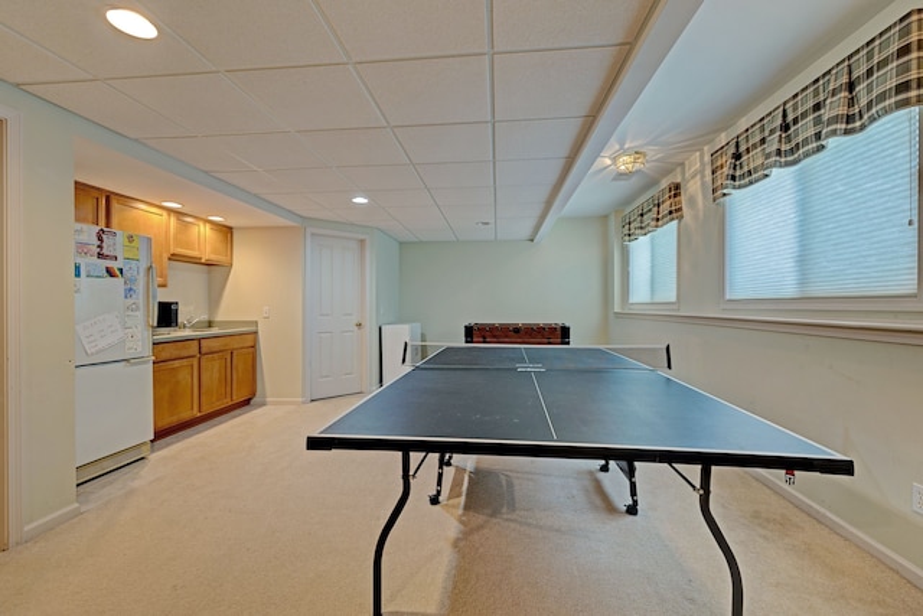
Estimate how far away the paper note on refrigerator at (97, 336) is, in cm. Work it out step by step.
Edges: (80, 341), (122, 323)
Actual size ≈ 29.2 cm
Size in the image = √((122 - 80)² + (341 - 323)²) = 46 px
Focal length ≈ 360 px
Depth = focal length · actual size / size in the image = 360 · 29.2 / 46 = 228.5 cm
